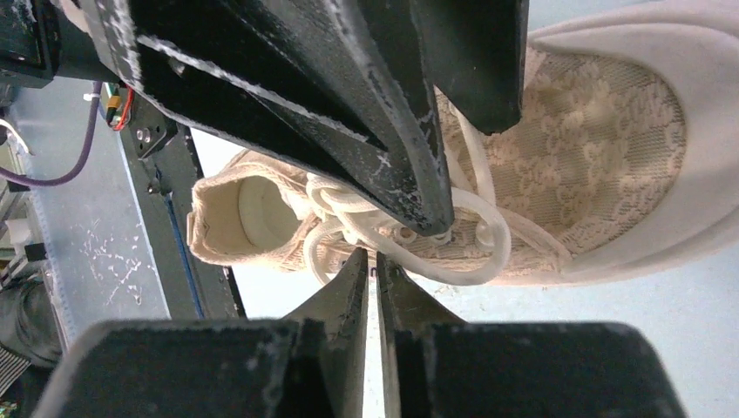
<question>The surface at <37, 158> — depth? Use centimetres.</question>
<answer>59.7 centimetres</answer>
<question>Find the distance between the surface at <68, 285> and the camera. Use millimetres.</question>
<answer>583 millimetres</answer>
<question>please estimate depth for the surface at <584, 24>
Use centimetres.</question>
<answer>11.6 centimetres</answer>
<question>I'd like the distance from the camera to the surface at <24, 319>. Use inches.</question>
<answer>27.9 inches</answer>
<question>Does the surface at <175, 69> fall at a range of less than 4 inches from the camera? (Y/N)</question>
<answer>Y</answer>
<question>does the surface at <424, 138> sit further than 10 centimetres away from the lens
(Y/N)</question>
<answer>N</answer>
